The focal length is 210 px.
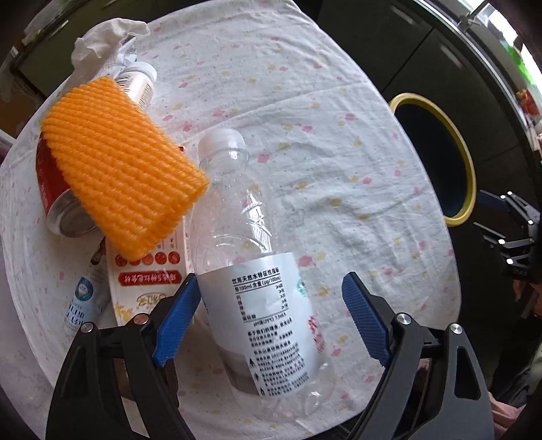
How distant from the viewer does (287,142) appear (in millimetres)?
161

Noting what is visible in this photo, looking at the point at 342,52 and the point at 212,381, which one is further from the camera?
the point at 342,52

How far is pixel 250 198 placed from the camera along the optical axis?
107 mm

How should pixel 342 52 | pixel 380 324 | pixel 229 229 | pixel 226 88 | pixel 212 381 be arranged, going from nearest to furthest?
pixel 380 324 → pixel 229 229 → pixel 212 381 → pixel 226 88 → pixel 342 52

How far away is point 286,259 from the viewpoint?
0.09m

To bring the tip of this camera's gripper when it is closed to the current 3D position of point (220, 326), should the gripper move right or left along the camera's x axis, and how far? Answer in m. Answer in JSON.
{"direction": "left", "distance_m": 0.021}

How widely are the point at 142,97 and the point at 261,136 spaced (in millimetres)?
112

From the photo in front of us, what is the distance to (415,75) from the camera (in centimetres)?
40.8

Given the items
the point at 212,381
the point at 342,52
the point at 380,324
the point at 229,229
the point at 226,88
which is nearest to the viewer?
the point at 380,324

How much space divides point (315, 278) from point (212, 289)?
88mm

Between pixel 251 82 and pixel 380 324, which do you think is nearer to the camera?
pixel 380 324

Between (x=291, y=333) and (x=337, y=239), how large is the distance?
9.3 cm

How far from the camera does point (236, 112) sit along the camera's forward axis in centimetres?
16.1

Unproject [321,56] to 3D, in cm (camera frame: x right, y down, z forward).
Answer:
(6.2, -19.6, 18.1)

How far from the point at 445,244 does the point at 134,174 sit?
0.27m

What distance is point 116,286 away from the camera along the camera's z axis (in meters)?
0.09

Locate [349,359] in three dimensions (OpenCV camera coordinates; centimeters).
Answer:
(7.0, 11.9, 14.4)

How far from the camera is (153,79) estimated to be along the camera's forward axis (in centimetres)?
13.7

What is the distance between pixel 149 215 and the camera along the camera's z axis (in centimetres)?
7.8

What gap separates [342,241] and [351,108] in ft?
0.43

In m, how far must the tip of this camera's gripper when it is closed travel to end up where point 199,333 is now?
0.07

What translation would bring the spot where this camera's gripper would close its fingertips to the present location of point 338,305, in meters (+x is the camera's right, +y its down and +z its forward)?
(0.055, 0.030, 0.018)

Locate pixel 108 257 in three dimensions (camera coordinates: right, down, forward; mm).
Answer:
(-94, 20, 94)

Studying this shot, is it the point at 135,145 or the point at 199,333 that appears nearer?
the point at 135,145

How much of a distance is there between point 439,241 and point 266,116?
0.21m

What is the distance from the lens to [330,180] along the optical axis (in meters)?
0.16

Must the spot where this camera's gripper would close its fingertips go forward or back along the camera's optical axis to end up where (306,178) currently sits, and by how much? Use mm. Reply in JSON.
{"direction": "forward", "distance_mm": 28}
